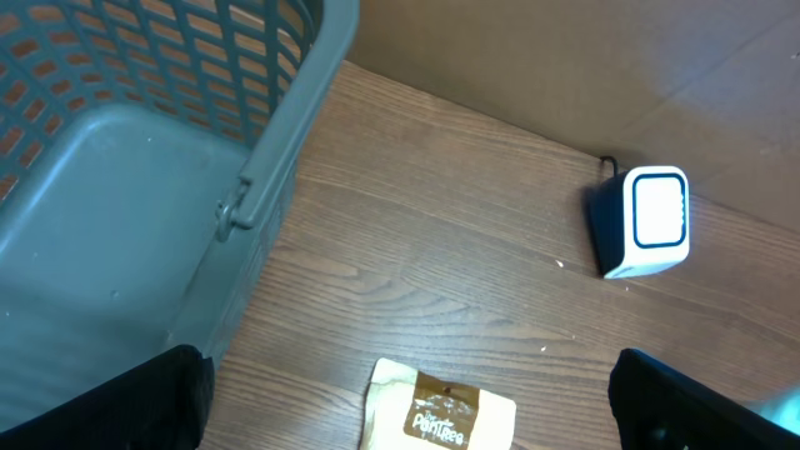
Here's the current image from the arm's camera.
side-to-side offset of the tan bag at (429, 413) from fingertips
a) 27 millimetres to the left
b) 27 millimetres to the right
b

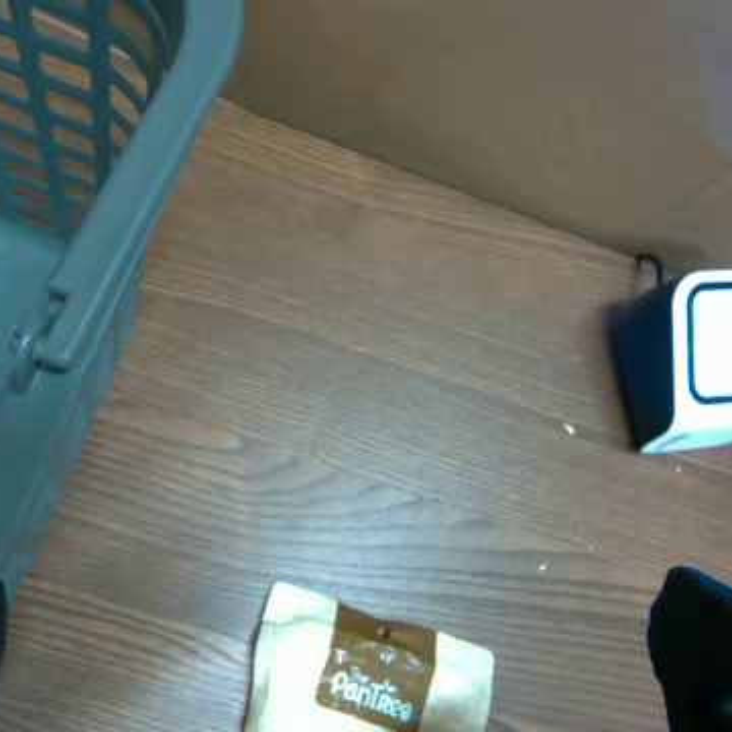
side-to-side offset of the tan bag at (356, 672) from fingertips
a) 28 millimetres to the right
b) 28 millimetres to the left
a

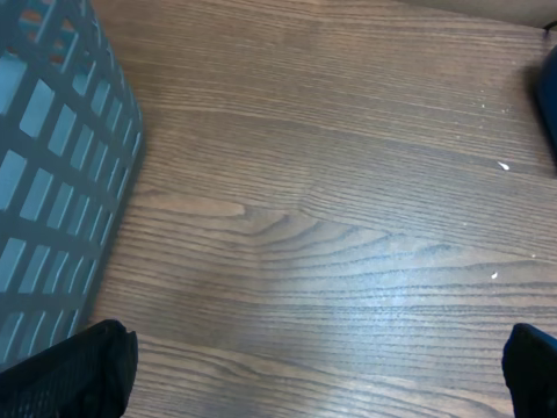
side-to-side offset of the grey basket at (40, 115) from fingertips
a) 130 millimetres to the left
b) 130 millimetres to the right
a

